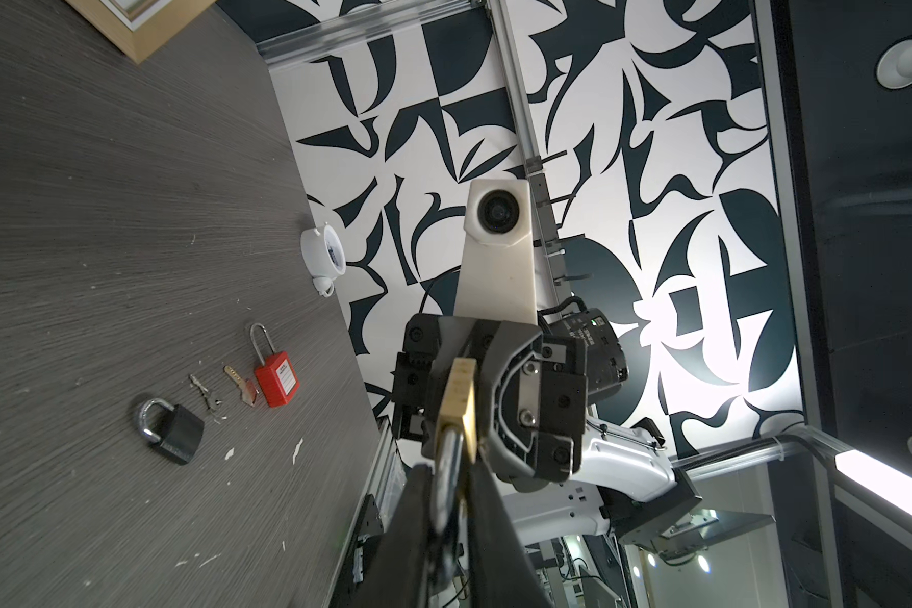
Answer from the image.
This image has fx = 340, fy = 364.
Question: Turn this picture through a half turn: is the red padlock then on the left or right of it?
Answer: Right

Question: If a pan meant to centre the key seen at (249, 392) went the right way but far too far, which edge of the view would the key seen at (249, 392) drift toward, left or right?
Answer: Right

